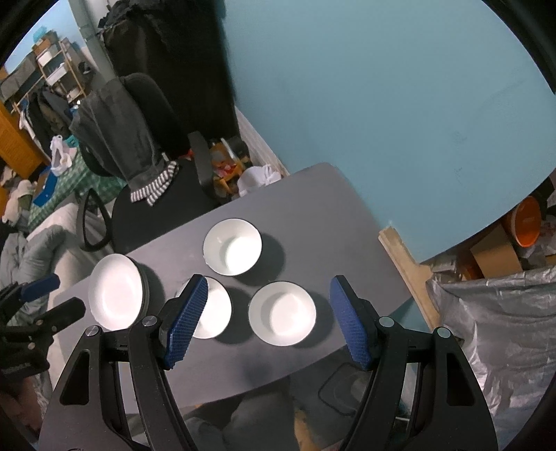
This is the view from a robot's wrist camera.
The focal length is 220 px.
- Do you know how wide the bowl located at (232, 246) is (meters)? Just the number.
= 0.108
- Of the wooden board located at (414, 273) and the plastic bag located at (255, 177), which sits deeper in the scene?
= plastic bag
